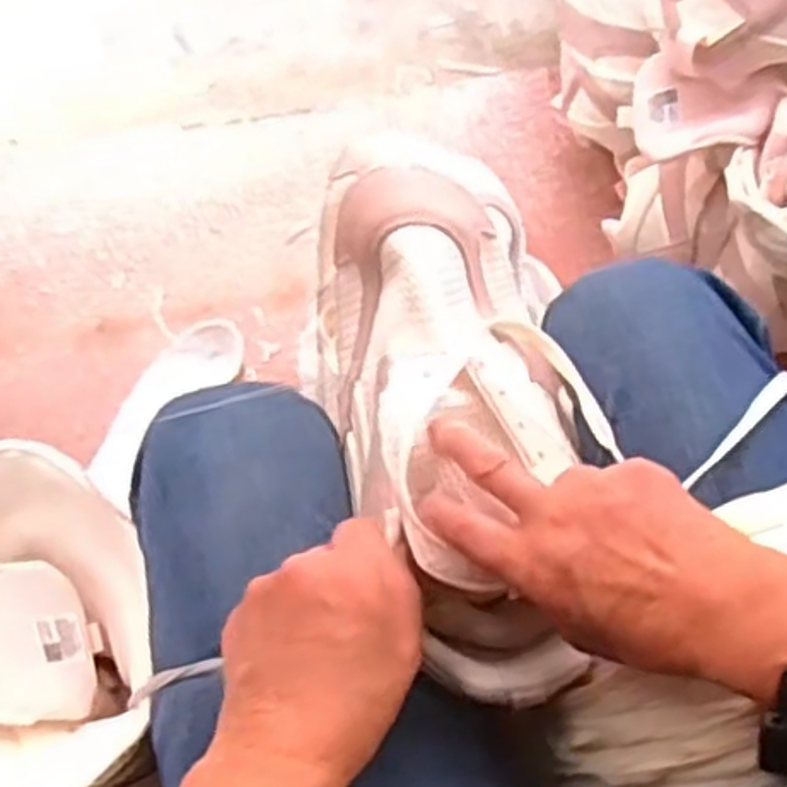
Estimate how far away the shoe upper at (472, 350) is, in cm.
47.3
